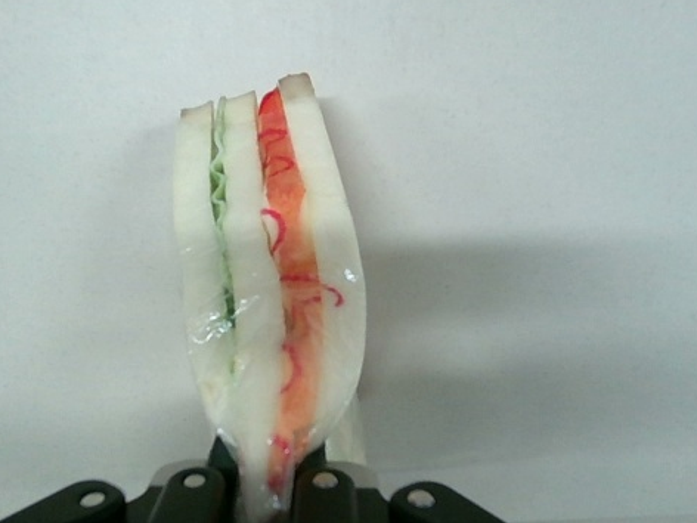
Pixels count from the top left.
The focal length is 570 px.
**Question:** Checking: how far is the tray at (582, 186) from my camera right now?
**Answer:** 235 mm.

**Question:** Please report the distance between the lens and the spot at pixel (58, 61).
**Answer:** 212 mm.

**Question:** checking depth order, the spot at pixel (428, 449) or the spot at pixel (344, 201) nearer the camera?
**Answer:** The spot at pixel (344, 201).

**Question:** distance camera the spot at pixel (43, 439)
**Answer:** 239 mm.

**Question:** distance from camera to the spot at pixel (143, 133)?
**Answer:** 220 mm.

